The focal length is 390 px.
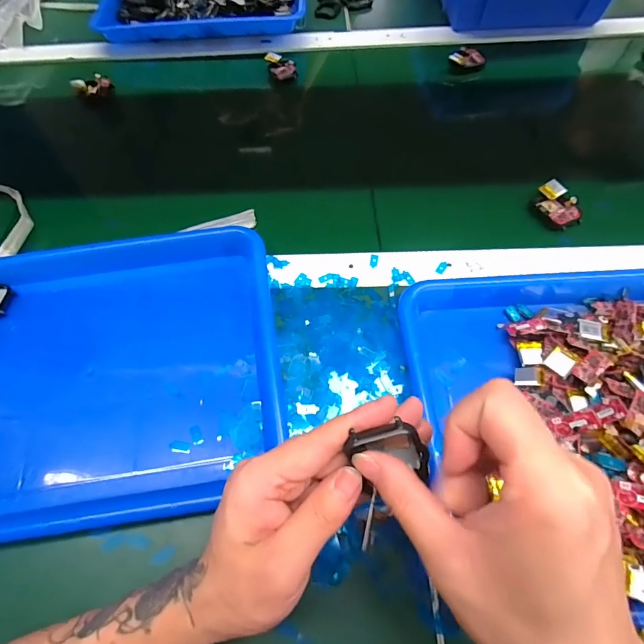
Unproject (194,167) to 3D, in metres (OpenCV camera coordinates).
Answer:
(-0.313, -0.376, 0.916)

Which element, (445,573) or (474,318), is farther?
(474,318)

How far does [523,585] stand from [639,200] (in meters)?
1.32

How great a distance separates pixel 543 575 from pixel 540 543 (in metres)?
0.01

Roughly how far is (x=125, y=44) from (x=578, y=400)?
0.74 m

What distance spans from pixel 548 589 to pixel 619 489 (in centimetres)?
16.4

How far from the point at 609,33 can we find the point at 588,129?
56.2 centimetres

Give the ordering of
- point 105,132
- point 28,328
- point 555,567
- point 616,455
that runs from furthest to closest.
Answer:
point 105,132, point 28,328, point 616,455, point 555,567

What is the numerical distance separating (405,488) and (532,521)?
5.4 cm

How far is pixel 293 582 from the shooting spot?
0.19 meters

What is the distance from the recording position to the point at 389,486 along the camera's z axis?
188mm

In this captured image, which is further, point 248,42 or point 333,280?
point 248,42

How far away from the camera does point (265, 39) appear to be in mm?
586

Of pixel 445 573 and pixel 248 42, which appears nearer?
pixel 445 573

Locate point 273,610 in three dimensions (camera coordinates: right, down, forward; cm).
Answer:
(-2.3, 13.4, 18.6)

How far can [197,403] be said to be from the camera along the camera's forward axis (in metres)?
0.33

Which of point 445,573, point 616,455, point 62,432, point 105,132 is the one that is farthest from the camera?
point 105,132

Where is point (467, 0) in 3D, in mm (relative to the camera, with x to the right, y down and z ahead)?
(206, -464, 566)

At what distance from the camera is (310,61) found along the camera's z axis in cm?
82.2

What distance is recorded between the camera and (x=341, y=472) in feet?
0.67

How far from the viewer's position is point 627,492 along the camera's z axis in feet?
0.87

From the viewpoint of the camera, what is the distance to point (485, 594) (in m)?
0.16

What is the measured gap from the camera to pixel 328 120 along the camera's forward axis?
909 millimetres
